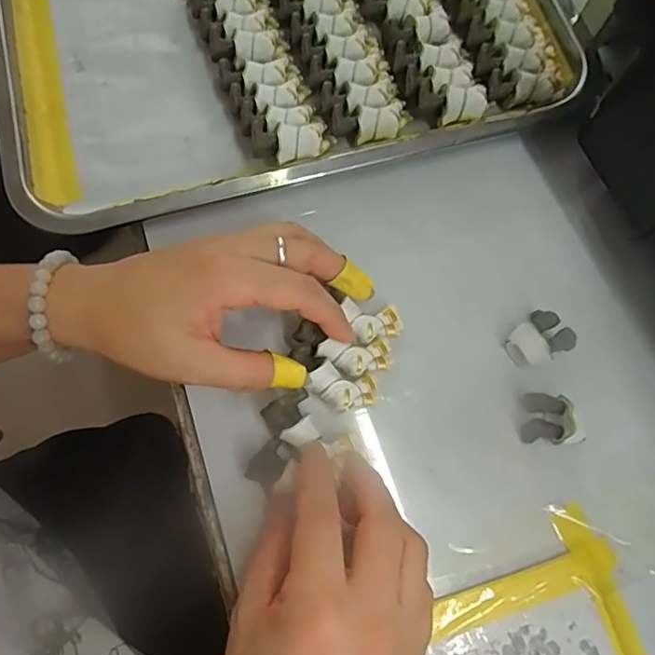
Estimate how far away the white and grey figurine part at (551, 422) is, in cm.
27.5
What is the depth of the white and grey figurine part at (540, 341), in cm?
28.6
